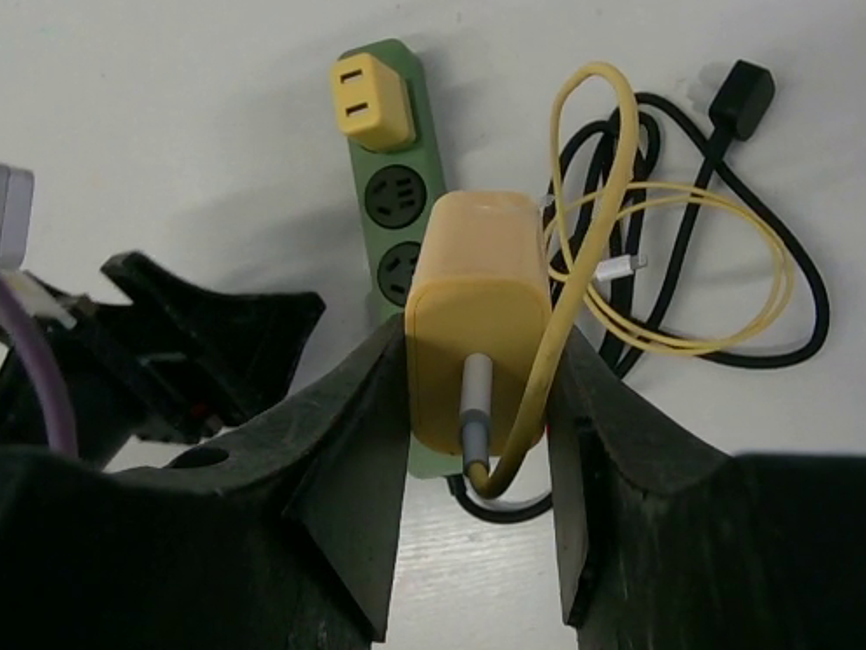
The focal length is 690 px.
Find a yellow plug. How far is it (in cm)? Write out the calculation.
Position in the image: (372, 100)
Edge pixels: (360, 53), (381, 150)
Apparent span = sqrt((381 - 360)**2 + (150 - 53)**2) = 99 px
True span ~ 5.2 cm
Depth = focal length * true span / apparent span = 690 * 5.2 / 99 = 36.2 cm
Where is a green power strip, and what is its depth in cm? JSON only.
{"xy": [398, 186], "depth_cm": 38.7}
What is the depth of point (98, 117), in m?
0.467
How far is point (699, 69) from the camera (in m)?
0.392
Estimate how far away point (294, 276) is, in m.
0.429
